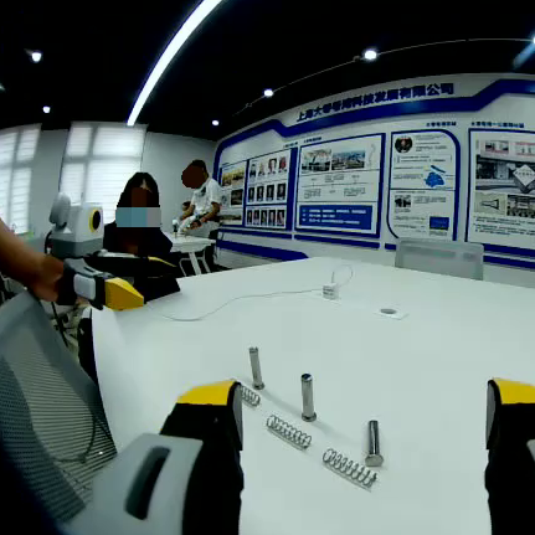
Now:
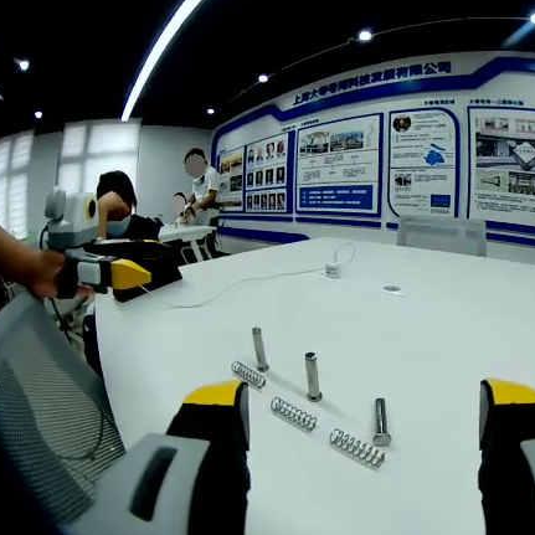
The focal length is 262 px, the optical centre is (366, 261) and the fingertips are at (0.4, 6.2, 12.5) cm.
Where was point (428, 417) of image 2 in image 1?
[421, 439]
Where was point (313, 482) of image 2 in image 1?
[306, 498]
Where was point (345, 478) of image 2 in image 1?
[337, 496]
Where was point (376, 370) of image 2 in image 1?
[370, 391]
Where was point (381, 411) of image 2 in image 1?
[374, 433]
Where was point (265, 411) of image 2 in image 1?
[260, 428]
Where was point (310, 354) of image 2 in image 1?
[306, 375]
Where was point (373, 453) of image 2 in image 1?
[365, 473]
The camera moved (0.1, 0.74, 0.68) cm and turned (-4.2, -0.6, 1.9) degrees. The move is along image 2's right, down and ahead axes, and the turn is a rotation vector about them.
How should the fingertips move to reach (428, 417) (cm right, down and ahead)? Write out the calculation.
Same point in image 1: (421, 439)
Lens distortion: too large to triangulate
Estimated depth ≈ 22.7 cm
Right of the camera ≈ 6.4 cm
Down from the camera ≈ 15.9 cm
From the fingertips = (right, down, depth) − fingertips = (6.4, 15.9, 22.7) − (0.4, 6.2, 12.5) = (6.0, 9.7, 10.2) cm
Is that point where the fingertips would close? no
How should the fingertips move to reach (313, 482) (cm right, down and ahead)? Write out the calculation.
Same point in image 1: (306, 498)
Lens distortion: too large to triangulate
Estimated depth ≈ 14.9 cm
Right of the camera ≈ -4.2 cm
Down from the camera ≈ 17.4 cm
From the fingertips = (right, down, depth) − fingertips = (-4.2, 17.4, 14.9) − (0.4, 6.2, 12.5) = (-4.6, 11.2, 2.4) cm
Is that point where the fingertips would close? no
